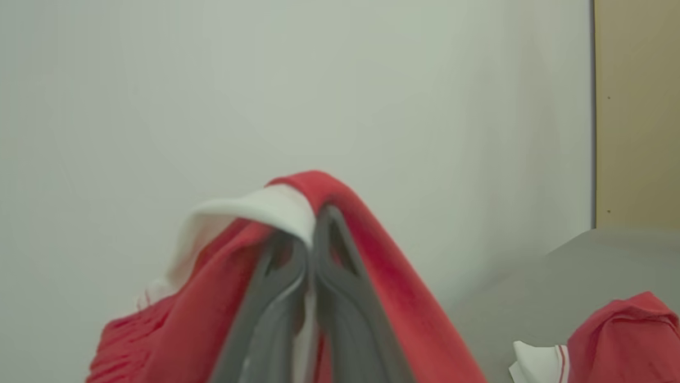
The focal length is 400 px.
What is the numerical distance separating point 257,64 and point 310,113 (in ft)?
0.466

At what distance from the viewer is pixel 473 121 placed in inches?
44.47

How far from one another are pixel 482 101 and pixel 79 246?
3.414 feet

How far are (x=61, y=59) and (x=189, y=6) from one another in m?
0.214

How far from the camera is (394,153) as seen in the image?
36.90 inches

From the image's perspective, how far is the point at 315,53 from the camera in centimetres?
77.7

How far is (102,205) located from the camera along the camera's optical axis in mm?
556

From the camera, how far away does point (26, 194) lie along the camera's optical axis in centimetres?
49.5

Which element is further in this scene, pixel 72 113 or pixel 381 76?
pixel 381 76

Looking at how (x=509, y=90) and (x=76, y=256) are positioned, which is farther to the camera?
(x=509, y=90)

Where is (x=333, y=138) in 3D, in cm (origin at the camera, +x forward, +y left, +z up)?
(82.0, 1.5, 10.9)

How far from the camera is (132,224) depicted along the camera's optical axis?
1.921ft

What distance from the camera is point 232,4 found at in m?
0.663

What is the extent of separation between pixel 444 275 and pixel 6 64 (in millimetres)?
1005

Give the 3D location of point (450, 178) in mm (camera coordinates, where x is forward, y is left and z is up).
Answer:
(1077, -288, 36)

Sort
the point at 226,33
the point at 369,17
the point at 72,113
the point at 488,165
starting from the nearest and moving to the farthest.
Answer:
the point at 72,113 → the point at 226,33 → the point at 369,17 → the point at 488,165

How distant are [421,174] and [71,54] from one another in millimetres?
763

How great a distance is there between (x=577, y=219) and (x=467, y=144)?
2.386 feet

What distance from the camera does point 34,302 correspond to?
509mm

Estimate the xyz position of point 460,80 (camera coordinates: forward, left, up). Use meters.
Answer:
(1.088, -0.326, 0.300)

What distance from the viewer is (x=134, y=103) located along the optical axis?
1.887 feet

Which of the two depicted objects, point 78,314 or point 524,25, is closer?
point 78,314

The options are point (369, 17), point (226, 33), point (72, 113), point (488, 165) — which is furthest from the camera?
point (488, 165)
